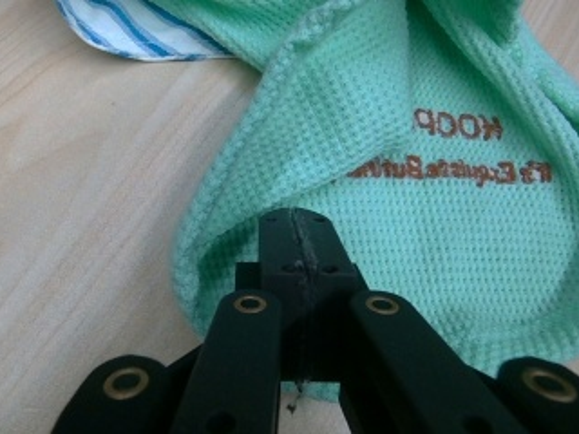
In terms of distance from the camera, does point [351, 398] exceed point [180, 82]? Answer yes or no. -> No
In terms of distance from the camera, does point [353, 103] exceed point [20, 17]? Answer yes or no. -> No
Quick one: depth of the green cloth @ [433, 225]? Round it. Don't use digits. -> Ten centimetres
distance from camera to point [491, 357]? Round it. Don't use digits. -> Ten centimetres
